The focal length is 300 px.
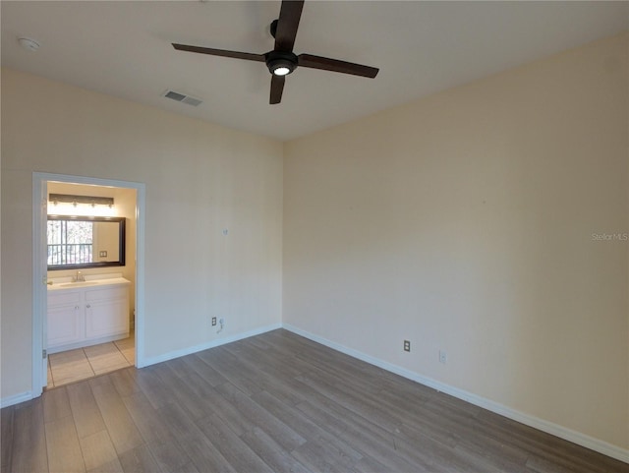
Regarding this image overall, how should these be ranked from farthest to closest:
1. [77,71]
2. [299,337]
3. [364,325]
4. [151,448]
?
[299,337], [364,325], [77,71], [151,448]

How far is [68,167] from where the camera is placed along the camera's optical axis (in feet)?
9.72

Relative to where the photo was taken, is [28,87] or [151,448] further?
[28,87]

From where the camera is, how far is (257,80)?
281 cm

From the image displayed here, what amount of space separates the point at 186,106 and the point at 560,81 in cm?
360

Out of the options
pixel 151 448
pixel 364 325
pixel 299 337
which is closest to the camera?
pixel 151 448

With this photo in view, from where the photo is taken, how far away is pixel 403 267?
3.34 m

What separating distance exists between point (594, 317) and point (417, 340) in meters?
1.49

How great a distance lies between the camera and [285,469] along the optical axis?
2.03 meters

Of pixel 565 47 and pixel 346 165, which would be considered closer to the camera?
pixel 565 47

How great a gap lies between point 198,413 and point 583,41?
4272 millimetres

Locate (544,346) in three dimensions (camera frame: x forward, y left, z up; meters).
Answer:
(2.44, -1.88, -0.90)

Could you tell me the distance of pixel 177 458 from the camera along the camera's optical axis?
210 cm

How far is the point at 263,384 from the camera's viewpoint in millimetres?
3141

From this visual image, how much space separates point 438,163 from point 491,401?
229cm

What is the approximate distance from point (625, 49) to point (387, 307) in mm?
2883

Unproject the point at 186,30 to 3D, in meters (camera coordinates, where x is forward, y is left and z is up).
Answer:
(2.13, 0.92, 1.47)

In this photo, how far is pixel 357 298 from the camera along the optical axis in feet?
12.5

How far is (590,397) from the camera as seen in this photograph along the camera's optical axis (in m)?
2.25

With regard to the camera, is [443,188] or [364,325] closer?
[443,188]

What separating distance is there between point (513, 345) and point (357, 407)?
4.86 ft

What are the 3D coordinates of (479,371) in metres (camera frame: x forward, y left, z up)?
(2.79, -1.54, -1.26)

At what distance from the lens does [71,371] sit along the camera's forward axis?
3.36m
